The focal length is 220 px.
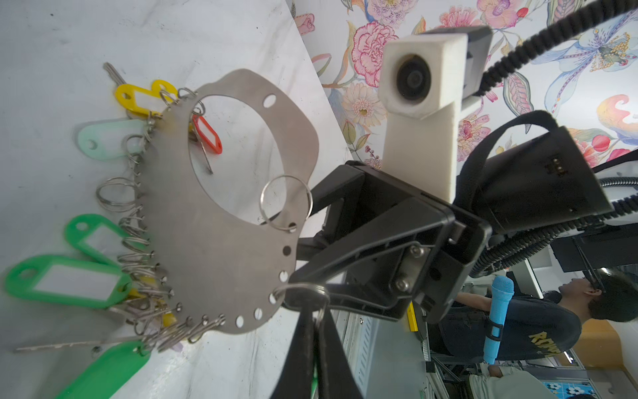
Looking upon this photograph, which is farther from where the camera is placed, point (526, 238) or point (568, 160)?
point (526, 238)

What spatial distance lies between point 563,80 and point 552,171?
62.3 cm

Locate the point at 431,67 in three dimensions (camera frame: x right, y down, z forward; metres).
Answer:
(0.053, -0.053, 0.101)

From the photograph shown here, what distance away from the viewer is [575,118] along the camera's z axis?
53.5cm

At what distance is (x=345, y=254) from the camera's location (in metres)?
0.10

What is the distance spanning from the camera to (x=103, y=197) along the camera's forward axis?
0.15 meters

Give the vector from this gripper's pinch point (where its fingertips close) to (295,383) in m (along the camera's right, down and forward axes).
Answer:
(-0.004, -0.004, -0.035)

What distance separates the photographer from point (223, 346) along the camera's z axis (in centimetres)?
18.6

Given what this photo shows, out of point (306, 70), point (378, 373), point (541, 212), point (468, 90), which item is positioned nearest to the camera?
point (468, 90)

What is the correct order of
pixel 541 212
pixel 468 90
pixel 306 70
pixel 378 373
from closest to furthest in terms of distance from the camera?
pixel 468 90 < pixel 541 212 < pixel 378 373 < pixel 306 70

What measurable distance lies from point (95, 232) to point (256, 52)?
333 millimetres

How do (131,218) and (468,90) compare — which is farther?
(131,218)

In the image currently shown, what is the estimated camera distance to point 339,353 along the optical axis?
0.224 ft

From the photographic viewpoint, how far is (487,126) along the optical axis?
1.944 ft

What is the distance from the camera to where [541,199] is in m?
0.14

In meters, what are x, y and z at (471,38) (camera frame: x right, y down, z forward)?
(0.067, -0.062, 0.096)

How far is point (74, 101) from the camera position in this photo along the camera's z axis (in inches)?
5.85

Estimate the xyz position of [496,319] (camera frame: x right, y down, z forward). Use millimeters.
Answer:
(495, 322, 612)

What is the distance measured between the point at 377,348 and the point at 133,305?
43.2 centimetres

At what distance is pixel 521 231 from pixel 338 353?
162 mm

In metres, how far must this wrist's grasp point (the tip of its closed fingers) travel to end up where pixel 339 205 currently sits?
0.07

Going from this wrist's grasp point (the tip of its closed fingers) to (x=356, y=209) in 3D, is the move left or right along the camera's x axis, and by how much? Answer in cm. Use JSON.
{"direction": "right", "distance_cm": 2.9}

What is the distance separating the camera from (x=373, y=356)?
40.5cm

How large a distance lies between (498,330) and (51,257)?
869 millimetres

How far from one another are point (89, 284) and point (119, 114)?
11.6 centimetres

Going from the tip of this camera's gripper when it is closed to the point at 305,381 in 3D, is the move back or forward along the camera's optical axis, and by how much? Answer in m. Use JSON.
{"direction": "back", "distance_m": 0.034}

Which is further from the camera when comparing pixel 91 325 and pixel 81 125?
pixel 81 125
